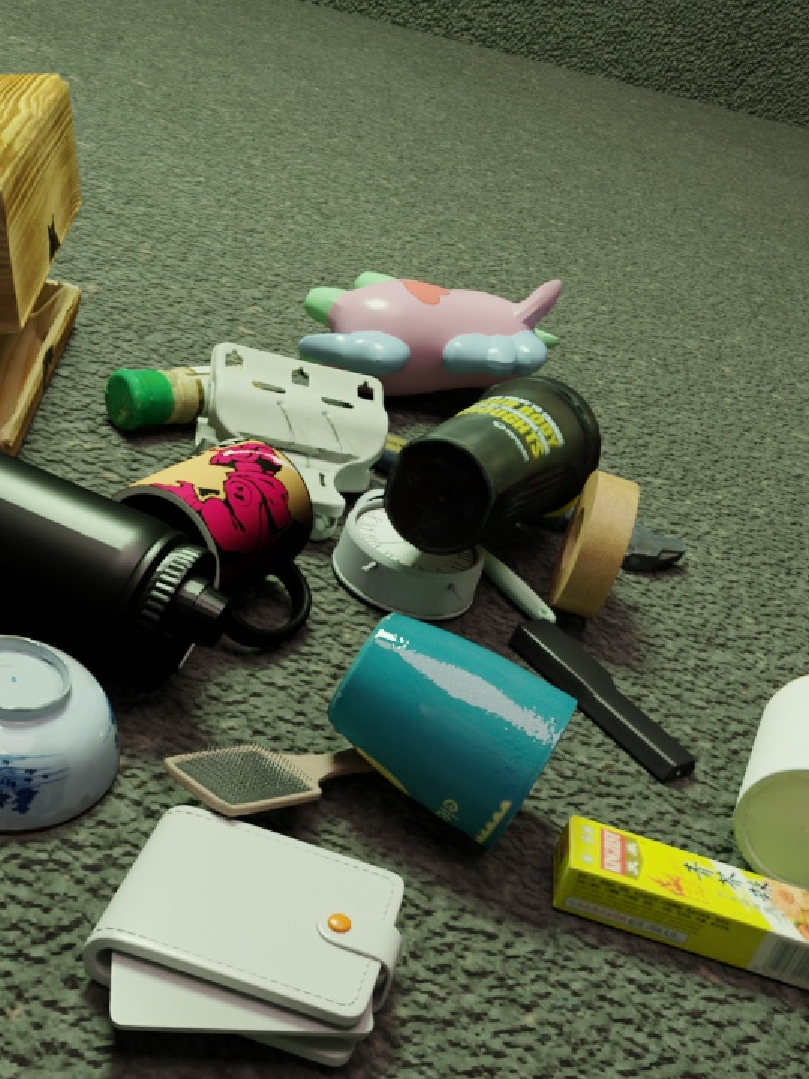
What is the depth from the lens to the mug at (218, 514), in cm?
78.0
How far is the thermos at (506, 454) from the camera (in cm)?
88.8
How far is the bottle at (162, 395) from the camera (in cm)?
96.5
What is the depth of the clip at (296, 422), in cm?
93.1
